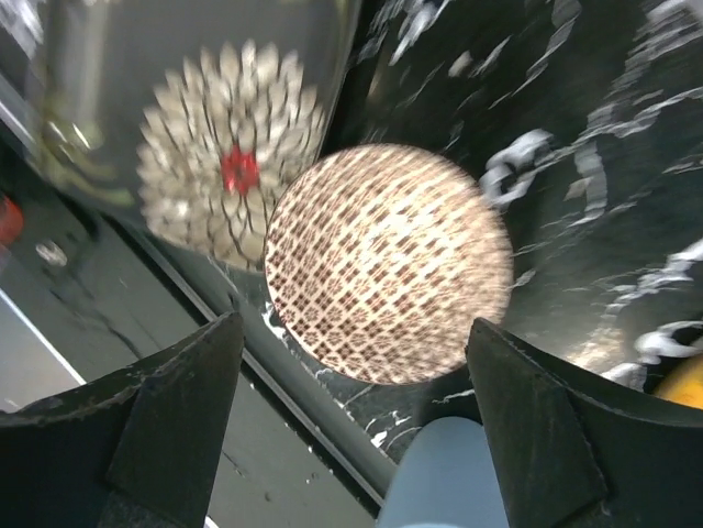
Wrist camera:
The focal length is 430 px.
How far should I advance the hand so its fingertips are level with the beige patterned bowl at (389, 252)? Give it in cm. Round it.
=> Estimated 5 centimetres.
Say whether the beige patterned bowl at (389, 252) is left of the gripper.
=> no
